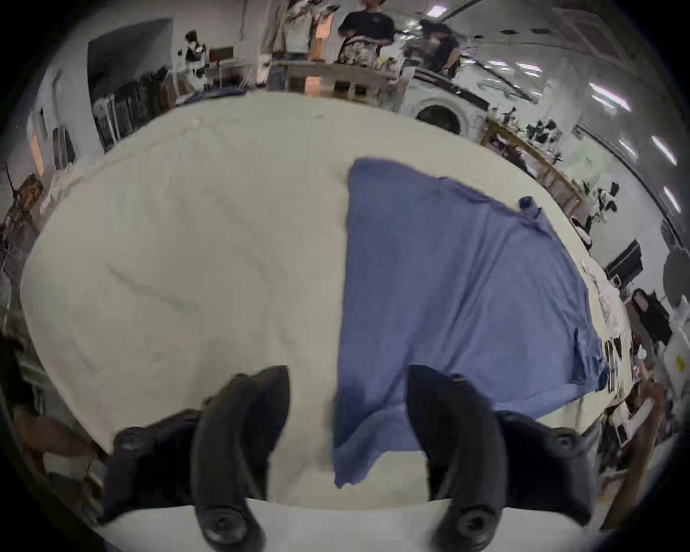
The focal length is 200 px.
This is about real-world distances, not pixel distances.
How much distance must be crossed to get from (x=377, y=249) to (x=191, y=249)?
20.3cm

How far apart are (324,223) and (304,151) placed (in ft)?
0.578

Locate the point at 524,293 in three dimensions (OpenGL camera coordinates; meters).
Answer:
(0.286, -0.027, -0.245)

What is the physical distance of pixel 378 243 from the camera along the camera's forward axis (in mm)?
228

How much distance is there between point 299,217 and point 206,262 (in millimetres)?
112

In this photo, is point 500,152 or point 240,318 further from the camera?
point 500,152

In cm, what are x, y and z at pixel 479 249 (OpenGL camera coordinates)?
(20.5, 4.1, -26.7)

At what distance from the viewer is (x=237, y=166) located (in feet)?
0.825

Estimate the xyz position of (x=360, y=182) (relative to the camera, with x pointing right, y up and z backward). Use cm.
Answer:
(2.2, 13.7, -27.8)

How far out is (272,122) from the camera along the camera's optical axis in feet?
1.187

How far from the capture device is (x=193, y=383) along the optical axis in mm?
120

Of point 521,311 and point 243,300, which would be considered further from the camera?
point 521,311

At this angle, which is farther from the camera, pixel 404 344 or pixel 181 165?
pixel 181 165

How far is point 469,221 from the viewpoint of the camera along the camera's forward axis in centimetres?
29.6

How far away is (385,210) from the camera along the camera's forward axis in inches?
10.20

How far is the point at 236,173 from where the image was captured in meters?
0.244

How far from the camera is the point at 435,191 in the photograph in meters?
0.314

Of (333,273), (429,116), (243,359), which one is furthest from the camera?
(429,116)

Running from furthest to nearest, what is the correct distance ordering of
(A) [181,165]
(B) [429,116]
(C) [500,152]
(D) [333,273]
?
(C) [500,152] > (B) [429,116] > (A) [181,165] > (D) [333,273]

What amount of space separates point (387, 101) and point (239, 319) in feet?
5.786

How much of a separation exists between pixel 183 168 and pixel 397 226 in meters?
0.347

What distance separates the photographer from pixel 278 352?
15.0cm

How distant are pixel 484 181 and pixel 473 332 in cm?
45.0
